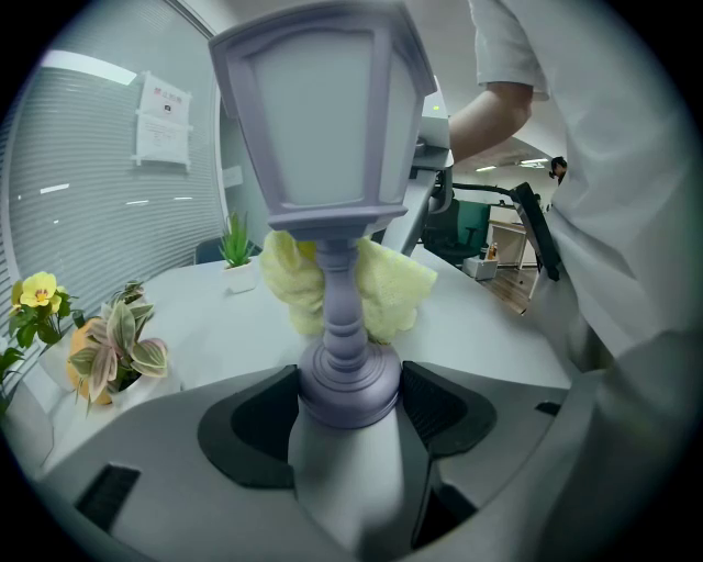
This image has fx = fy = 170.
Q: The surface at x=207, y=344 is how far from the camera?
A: 0.144 meters.
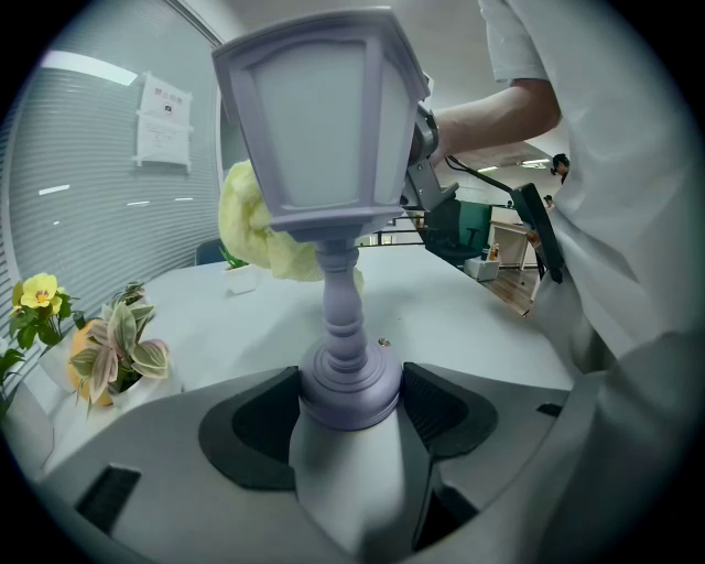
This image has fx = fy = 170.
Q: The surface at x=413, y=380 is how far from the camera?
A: 0.075 meters.
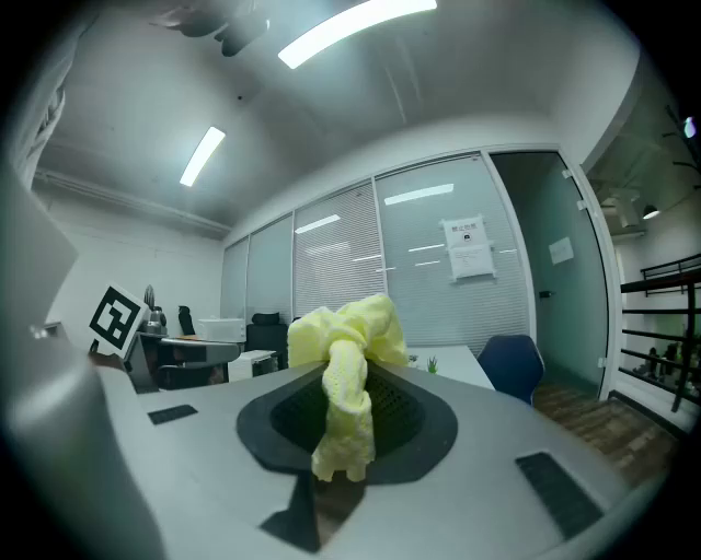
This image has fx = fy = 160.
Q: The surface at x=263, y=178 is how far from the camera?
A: 2.314 meters.
